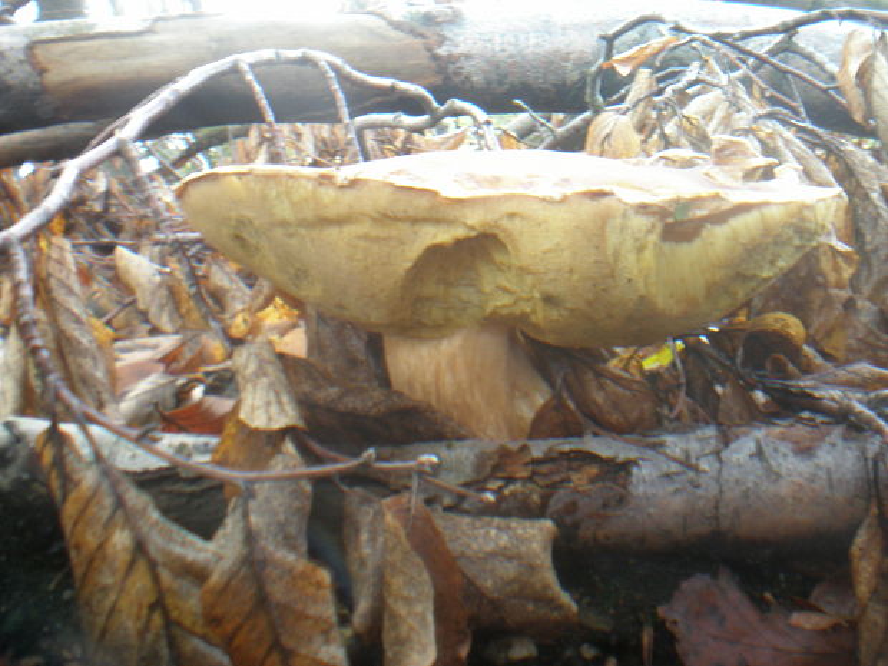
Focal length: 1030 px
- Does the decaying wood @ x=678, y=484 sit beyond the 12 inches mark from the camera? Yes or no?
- no
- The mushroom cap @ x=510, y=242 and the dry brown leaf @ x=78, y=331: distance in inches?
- Best guess: 4.6 inches.
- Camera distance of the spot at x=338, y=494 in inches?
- I'd say 9.4 inches.
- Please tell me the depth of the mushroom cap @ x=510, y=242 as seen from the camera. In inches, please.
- Around 8.8 inches.
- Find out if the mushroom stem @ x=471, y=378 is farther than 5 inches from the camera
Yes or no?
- yes
